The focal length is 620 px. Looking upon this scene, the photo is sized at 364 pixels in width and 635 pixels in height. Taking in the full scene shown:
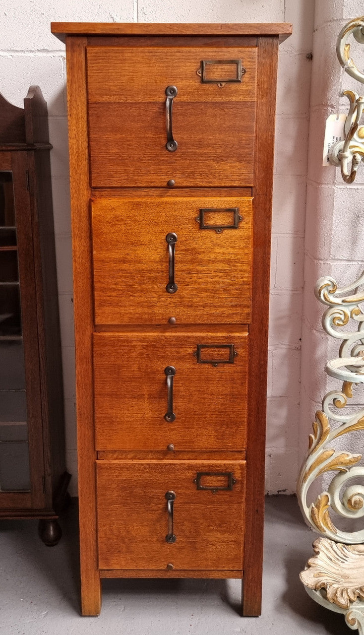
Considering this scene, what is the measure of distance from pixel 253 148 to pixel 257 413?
2.27 feet

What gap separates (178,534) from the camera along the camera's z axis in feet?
5.65

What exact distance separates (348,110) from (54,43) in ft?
3.19

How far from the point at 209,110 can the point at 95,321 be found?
0.60 metres

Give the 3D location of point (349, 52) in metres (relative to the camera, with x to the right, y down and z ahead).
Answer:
(0.49, -0.78, 1.82)

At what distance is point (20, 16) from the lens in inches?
79.3

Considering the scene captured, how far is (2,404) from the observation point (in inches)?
79.7

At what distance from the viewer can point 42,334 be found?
197 centimetres

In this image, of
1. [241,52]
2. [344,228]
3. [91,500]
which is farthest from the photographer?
[344,228]

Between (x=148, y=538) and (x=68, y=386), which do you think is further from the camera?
(x=68, y=386)

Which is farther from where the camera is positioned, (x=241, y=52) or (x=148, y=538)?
(x=148, y=538)

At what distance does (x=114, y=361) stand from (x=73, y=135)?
578 mm

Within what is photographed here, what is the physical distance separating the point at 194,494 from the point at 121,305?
1.84 ft

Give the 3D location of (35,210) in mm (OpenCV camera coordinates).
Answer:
(-444, -325, 1878)

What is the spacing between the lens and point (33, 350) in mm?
1983

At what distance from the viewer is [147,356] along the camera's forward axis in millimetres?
1621

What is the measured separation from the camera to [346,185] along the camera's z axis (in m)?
1.99

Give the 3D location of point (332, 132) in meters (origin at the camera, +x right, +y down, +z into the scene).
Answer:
(0.43, -0.53, 1.77)

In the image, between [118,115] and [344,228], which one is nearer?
[118,115]

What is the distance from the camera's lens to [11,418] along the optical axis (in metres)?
2.03

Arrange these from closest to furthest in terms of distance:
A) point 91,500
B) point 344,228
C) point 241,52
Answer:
point 241,52, point 91,500, point 344,228

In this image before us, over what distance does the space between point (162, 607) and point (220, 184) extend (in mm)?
1243

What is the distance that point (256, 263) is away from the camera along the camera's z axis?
1.58 m
